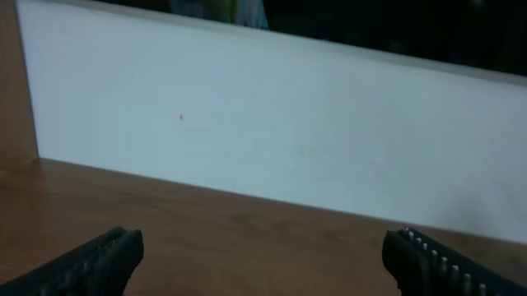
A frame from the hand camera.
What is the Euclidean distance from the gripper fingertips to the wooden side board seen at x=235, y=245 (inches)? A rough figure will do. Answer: Something like 17 inches.
